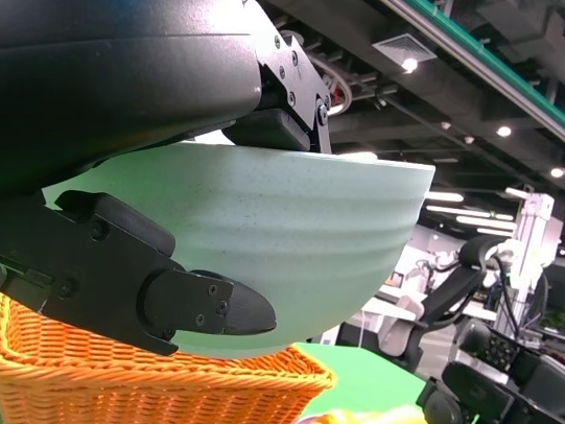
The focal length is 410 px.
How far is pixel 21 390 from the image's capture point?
24.5 cm

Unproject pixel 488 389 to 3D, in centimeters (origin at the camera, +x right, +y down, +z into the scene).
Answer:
(14.3, 12.3, 28.5)

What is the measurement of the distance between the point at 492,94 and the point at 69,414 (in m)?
5.66

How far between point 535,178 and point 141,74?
284.73 inches

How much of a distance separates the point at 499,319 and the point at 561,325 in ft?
3.21

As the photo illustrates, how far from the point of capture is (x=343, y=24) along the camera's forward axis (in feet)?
13.80

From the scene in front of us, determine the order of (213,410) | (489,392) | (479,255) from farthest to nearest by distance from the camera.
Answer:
(479,255) > (213,410) > (489,392)

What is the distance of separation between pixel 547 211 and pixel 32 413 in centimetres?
287.0

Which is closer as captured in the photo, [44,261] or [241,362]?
[44,261]

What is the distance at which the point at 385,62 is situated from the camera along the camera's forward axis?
15.352 feet

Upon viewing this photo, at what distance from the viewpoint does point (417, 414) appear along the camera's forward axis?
336 mm

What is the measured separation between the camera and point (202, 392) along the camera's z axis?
1.004ft

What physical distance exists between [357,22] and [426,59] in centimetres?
81.4

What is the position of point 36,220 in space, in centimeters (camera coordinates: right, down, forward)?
(-5.3, 0.2, 8.5)

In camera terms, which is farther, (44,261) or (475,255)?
(475,255)

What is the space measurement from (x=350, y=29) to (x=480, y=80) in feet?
5.68

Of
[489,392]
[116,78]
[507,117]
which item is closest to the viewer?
[116,78]

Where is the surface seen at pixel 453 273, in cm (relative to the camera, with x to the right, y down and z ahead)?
(89.3, 32.0, 215.2)

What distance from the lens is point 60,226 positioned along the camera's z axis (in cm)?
8.9

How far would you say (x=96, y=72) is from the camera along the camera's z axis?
2.77 inches

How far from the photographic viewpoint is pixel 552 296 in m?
3.06

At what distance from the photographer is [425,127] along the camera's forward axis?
5733 mm

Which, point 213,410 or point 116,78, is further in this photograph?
point 213,410
